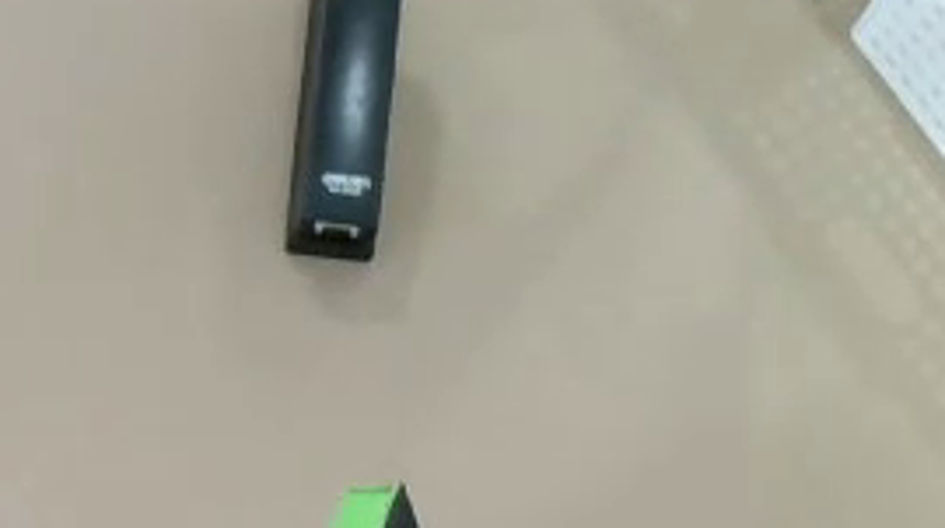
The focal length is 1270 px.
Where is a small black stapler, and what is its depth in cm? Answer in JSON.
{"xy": [337, 183], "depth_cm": 42.7}
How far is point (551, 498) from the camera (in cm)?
44.6
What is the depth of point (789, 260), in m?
0.525
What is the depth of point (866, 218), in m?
0.550
